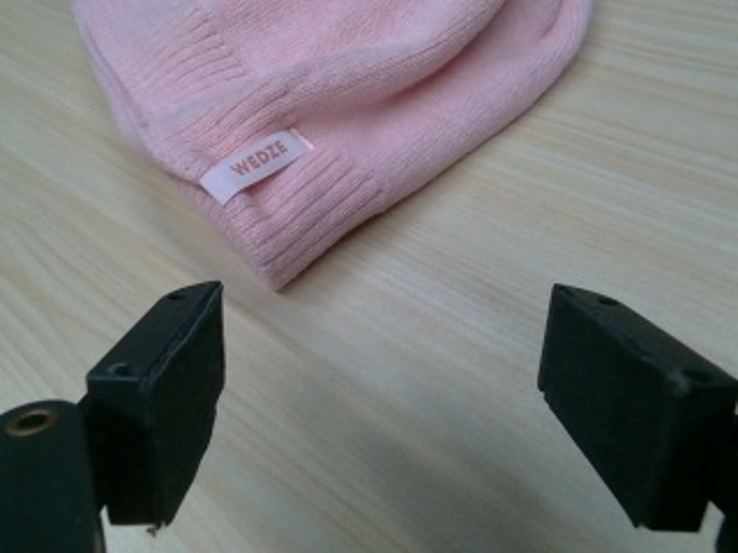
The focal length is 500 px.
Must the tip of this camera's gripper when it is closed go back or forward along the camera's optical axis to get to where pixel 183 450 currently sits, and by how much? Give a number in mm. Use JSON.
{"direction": "back", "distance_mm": 38}

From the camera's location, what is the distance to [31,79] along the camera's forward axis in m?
0.23

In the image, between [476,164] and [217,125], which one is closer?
[217,125]

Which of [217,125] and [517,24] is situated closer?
[217,125]

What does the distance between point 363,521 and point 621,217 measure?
114mm

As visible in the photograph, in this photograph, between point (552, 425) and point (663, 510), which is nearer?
point (663, 510)

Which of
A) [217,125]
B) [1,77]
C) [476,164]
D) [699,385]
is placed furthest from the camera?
[1,77]

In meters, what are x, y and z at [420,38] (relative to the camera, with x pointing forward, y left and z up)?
(0.168, -0.017, 0.080)

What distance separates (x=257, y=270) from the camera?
15.0 cm

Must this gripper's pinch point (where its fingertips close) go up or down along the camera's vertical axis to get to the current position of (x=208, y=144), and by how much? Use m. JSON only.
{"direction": "up", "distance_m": 0.047}

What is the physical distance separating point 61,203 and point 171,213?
0.162 feet

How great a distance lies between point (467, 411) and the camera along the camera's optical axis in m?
0.13

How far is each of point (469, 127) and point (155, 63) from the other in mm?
113

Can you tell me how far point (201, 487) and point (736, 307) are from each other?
5.87 inches

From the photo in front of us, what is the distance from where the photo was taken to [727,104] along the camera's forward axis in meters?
0.17

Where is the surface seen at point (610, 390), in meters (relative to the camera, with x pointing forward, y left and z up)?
(0.081, -0.037, -0.018)

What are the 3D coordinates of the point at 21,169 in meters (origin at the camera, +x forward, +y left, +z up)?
(0.199, 0.146, 0.045)

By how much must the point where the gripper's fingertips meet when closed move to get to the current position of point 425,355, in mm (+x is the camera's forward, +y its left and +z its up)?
(29, -15, -16)

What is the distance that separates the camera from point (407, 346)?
0.471 feet

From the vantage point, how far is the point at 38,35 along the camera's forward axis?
24.9cm

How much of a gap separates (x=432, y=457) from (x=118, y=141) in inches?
6.79

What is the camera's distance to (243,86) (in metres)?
0.16

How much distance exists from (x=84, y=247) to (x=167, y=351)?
0.13 metres

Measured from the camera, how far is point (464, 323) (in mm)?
145

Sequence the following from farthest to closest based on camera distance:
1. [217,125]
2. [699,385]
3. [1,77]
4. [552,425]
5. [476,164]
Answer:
1. [1,77]
2. [476,164]
3. [217,125]
4. [552,425]
5. [699,385]

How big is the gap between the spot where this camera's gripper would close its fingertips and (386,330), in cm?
3.5

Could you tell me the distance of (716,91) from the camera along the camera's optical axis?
17.6 cm
